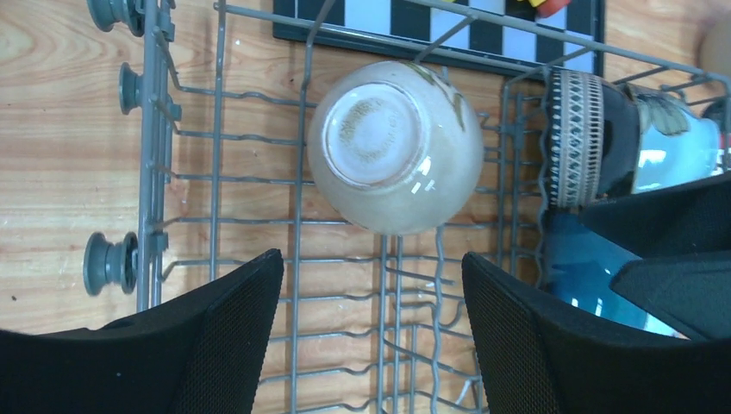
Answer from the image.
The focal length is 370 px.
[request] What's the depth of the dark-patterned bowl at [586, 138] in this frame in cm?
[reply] 25.2
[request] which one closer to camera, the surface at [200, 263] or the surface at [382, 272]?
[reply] surface at [200, 263]
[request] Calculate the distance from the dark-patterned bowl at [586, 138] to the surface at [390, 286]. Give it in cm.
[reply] 18.2
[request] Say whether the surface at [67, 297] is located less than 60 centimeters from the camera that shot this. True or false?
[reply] True.
